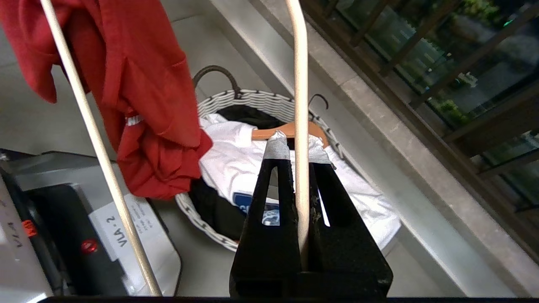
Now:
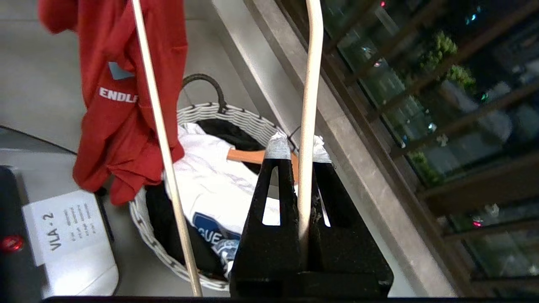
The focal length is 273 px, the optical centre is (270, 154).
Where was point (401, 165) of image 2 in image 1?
[424, 113]
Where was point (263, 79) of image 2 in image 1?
[270, 59]
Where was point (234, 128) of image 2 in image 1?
[253, 110]
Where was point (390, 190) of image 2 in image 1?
[418, 140]
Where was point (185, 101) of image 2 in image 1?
[201, 95]
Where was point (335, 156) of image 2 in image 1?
[355, 118]
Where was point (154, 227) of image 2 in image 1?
[200, 214]
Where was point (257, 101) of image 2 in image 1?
[269, 80]
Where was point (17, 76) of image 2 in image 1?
[52, 108]
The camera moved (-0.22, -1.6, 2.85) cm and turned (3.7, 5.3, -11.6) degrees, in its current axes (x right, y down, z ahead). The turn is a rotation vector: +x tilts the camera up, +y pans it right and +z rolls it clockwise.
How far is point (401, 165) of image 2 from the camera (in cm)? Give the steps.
Same point in image 1: (424, 113)
Lens distortion: small
With the camera's turn undone = (424, 113) rotated by (-3.7, -5.3, 11.6) degrees = (395, 160)
Disparity in x = 395 - 401 = -6 px, too small to triangulate
Estimated depth ≈ 76.3 cm
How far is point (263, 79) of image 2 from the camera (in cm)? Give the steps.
Same point in image 1: (270, 59)
Lens distortion: small
With the camera's turn undone = (270, 59) rotated by (-3.7, -5.3, 11.6) degrees = (262, 78)
Disparity in x = 262 - 263 = -1 px, too small to triangulate
Estimated depth ≈ 101.0 cm
